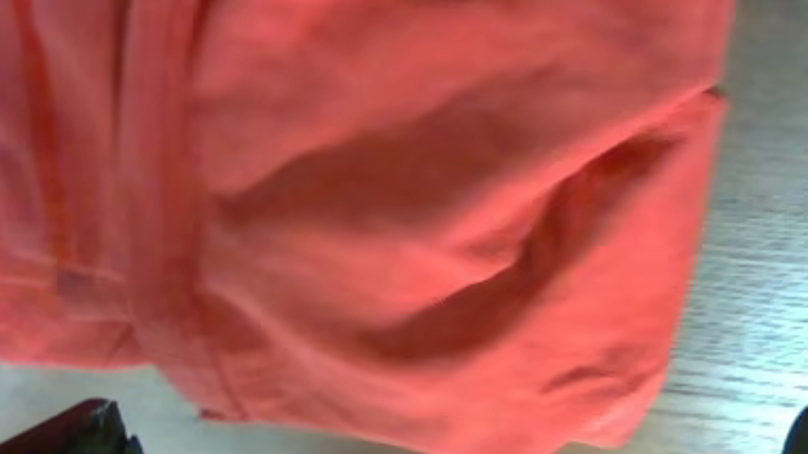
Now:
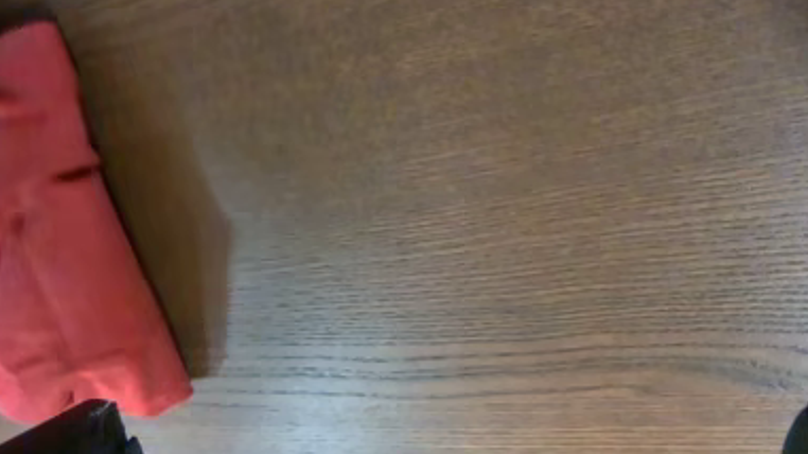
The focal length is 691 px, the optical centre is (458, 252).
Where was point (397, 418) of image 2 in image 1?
hidden
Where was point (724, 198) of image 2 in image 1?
out of view
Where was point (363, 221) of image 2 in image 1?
hidden
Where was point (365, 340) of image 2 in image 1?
hidden
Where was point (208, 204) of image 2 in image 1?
hidden
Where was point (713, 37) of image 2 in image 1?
out of view
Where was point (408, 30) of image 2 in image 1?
out of view
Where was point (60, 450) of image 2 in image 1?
on the gripper
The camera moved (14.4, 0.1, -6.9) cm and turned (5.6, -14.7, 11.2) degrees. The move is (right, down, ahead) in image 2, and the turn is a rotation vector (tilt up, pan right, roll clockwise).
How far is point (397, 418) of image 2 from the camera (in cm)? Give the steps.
In image 1: hidden, so can't triangulate
Estimated depth ≈ 30.9 cm
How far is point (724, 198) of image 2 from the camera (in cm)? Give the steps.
In image 1: out of view, so can't triangulate
Estimated depth ≈ 21.4 cm
